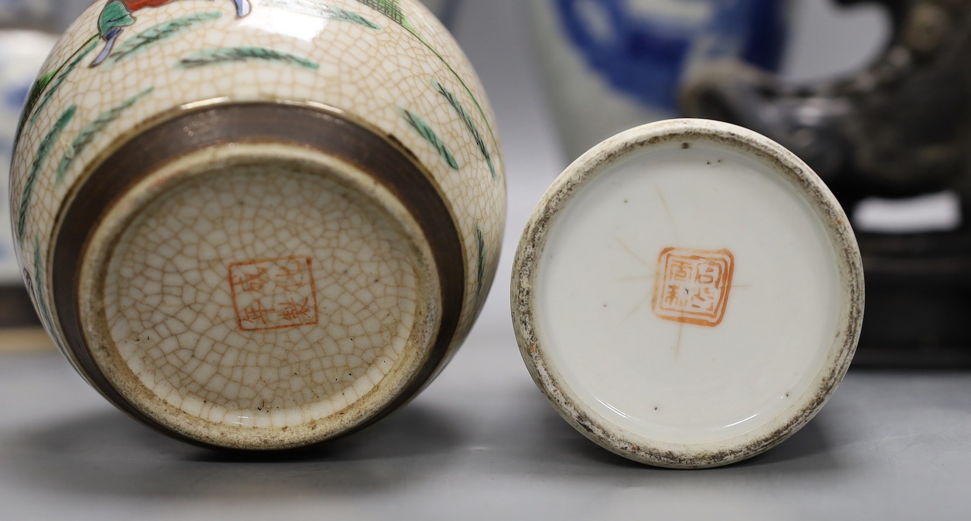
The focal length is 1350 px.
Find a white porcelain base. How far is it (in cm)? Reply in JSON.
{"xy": [688, 295], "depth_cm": 28.0}
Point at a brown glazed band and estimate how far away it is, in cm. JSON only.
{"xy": [252, 132], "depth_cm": 26.2}
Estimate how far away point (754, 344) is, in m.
0.281
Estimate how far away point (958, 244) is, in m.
0.367
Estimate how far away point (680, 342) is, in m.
0.282
